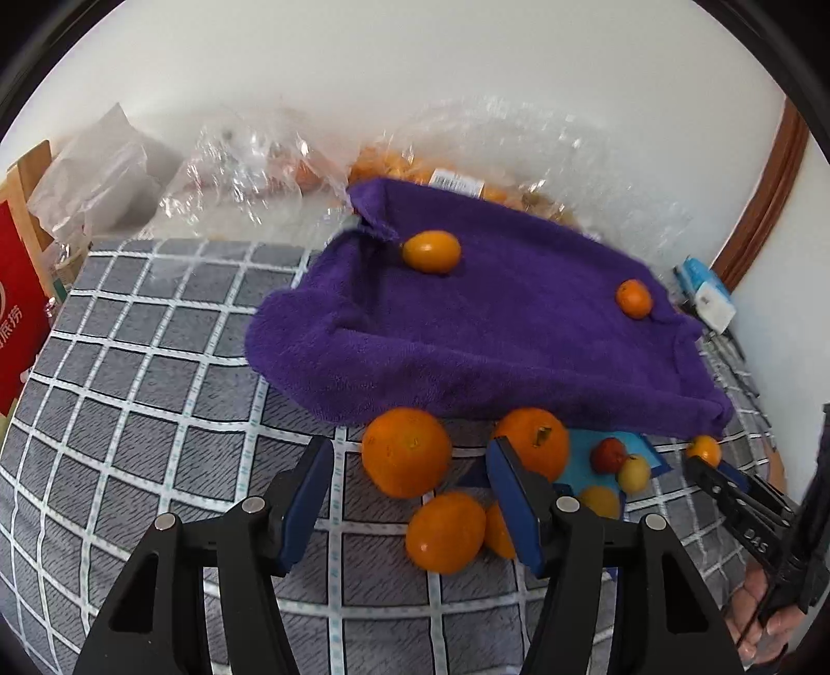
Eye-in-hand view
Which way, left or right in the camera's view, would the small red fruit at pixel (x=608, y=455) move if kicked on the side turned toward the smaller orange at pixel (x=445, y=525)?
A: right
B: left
A: right
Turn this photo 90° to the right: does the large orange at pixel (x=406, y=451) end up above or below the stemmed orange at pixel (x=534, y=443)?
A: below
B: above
B: above
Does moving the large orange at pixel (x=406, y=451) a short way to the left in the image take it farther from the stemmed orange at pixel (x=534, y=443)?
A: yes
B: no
A: yes
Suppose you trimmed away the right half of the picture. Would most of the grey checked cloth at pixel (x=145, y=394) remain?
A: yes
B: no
A: yes
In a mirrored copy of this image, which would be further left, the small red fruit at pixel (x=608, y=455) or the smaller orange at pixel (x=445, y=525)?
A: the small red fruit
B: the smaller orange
A: the small red fruit
